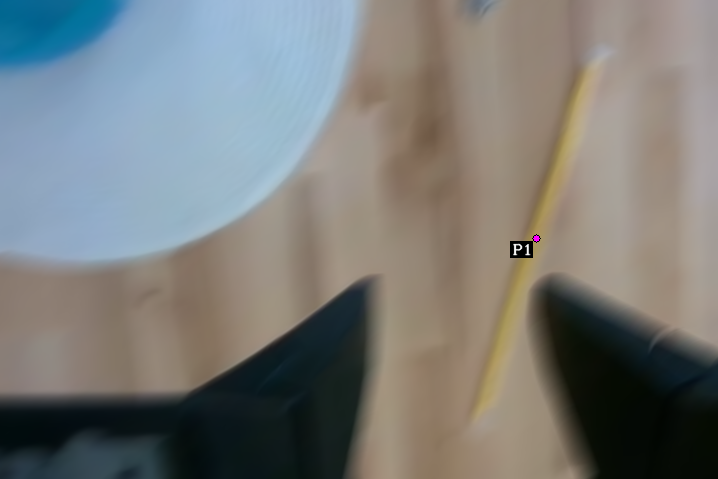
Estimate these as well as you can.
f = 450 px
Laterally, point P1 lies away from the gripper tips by 6.9 centimetres right.
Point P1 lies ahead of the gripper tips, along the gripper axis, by 19.9 centimetres.
